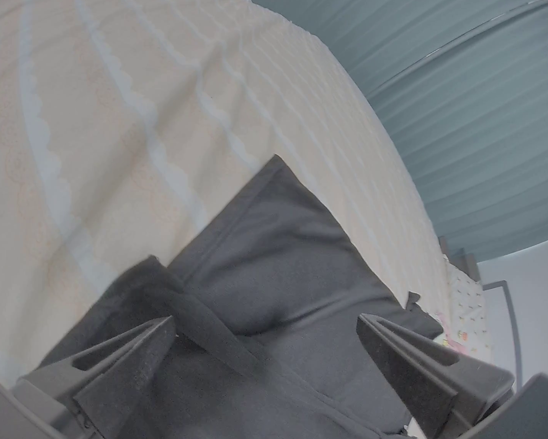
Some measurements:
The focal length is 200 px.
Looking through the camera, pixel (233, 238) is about 14.4 centimeters away.
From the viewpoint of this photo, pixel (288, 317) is 16.0 centimeters away.
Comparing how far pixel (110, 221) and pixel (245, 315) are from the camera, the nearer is pixel (110, 221).
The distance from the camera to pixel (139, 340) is 6.0 centimeters.
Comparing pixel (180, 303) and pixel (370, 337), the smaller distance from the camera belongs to pixel (370, 337).
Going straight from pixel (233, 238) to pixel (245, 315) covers 5.7 centimeters.
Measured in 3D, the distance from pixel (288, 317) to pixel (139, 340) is 12.5 centimeters.
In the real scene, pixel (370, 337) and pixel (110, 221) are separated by 15.1 centimeters, point to point.
